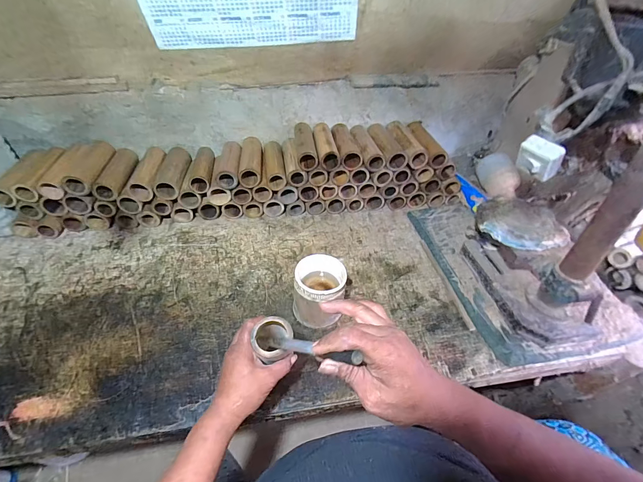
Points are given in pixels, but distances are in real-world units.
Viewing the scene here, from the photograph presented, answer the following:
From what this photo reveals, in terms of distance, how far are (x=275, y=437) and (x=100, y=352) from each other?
0.60 m

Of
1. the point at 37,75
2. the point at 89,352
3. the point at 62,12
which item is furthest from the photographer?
the point at 37,75

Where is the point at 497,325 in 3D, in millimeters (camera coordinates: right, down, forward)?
(359, 173, 633)

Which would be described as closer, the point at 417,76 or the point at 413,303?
the point at 413,303

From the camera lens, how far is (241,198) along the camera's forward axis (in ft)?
2.81

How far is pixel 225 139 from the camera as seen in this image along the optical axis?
89.2cm

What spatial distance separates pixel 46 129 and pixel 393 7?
90.0 centimetres

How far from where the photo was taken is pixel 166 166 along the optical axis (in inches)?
31.68

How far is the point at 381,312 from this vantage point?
355 millimetres

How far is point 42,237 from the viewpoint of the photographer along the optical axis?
79.8cm

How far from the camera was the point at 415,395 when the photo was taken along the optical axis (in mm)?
279

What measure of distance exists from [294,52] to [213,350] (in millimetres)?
728

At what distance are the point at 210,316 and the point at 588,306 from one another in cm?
74.6

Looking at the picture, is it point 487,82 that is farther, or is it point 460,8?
point 487,82

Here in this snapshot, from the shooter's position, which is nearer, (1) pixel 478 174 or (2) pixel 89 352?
(2) pixel 89 352

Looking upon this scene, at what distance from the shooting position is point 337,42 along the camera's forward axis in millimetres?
775

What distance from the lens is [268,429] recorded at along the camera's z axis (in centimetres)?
96.8

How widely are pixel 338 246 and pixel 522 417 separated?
54.4 centimetres

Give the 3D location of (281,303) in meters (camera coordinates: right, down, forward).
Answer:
(-0.087, 0.135, 0.673)

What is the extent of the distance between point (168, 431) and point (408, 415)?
0.43 m

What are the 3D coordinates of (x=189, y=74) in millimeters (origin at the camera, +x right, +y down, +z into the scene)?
(-346, -439, 819)

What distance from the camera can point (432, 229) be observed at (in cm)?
85.7

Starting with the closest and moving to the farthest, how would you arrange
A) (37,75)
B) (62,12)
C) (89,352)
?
(89,352)
(62,12)
(37,75)
